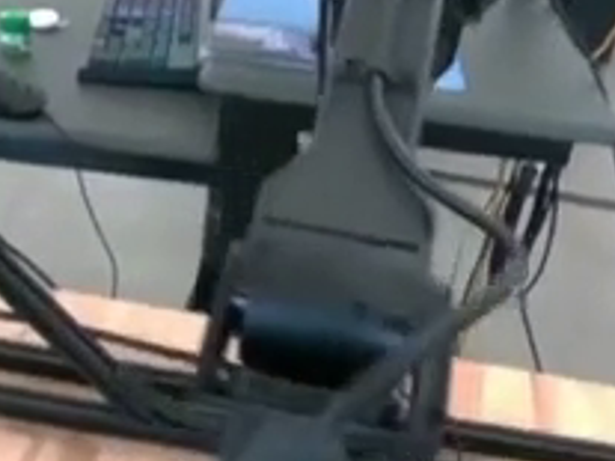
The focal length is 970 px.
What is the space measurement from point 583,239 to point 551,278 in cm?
28.6

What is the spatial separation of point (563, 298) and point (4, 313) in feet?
6.665

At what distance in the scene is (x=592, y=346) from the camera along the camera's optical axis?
2.449 m

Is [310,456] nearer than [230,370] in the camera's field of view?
Yes

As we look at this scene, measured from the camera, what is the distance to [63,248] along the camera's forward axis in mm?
2379

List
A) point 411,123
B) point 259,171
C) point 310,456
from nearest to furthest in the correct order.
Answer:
1. point 310,456
2. point 411,123
3. point 259,171

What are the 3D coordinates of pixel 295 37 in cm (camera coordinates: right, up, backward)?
(-1.4, 22.1, -115.4)

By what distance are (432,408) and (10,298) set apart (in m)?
0.482

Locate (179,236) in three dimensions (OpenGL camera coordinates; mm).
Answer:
(-330, -21, -2502)

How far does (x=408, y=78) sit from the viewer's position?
1.297ft

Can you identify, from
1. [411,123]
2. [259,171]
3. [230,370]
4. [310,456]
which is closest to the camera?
[310,456]

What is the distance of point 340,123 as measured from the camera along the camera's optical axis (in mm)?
377

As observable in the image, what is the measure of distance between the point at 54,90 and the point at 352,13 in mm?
798

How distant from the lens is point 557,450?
0.792 meters

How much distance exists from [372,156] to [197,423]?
1.476ft

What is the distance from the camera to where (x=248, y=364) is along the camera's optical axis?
0.327m

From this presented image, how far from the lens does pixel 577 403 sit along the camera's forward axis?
2.834 feet

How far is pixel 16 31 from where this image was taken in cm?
122.8

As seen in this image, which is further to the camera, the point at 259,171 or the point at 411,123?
the point at 259,171

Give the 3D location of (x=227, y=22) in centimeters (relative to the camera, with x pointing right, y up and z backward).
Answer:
(-9.5, 24.3, -117.9)

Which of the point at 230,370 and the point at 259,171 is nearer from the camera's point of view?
the point at 230,370

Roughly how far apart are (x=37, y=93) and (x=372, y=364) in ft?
2.857

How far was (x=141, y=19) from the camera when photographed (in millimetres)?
1303
